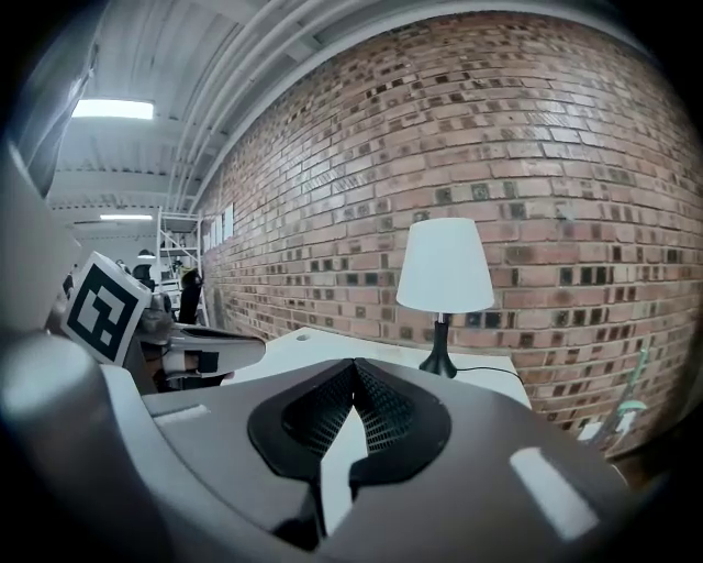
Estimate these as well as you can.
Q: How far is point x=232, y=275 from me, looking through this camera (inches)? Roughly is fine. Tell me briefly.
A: Roughly 47 in from the viewpoint.
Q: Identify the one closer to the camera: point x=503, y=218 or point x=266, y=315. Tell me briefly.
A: Point x=503, y=218 is closest.
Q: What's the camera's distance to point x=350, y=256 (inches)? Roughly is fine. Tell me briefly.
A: That's 23 in.
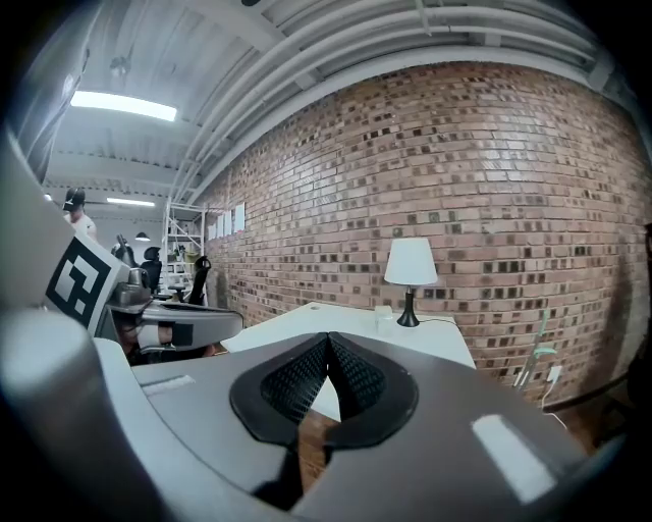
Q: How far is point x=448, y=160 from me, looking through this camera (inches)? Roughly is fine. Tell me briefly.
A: Roughly 22 in from the viewpoint.
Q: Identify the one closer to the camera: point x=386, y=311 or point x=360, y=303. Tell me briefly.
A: Point x=386, y=311 is closest.
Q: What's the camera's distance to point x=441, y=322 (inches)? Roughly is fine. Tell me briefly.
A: That's 21 in.
